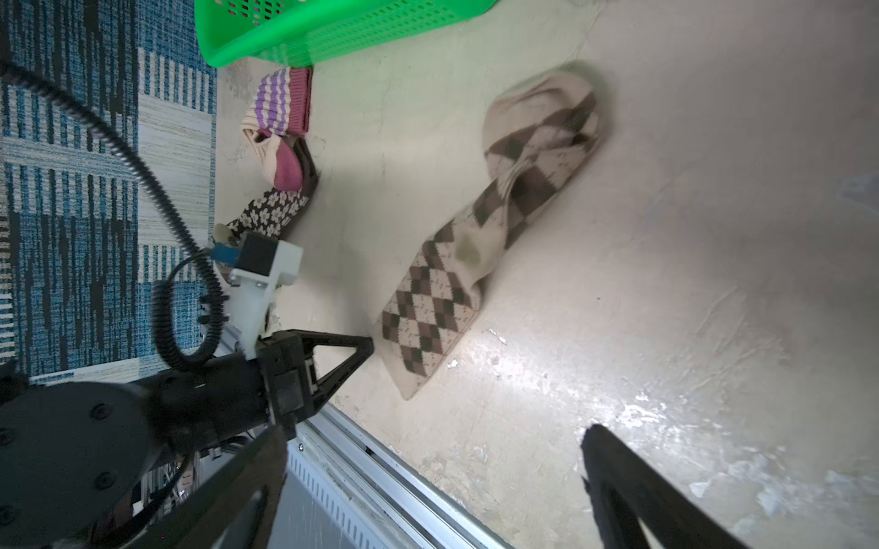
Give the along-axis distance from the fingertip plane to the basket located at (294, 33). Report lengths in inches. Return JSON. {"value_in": 8.4}
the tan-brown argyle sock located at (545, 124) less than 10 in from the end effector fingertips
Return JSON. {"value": true}
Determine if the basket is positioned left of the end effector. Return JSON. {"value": true}
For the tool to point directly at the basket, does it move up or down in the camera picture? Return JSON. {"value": "up"}
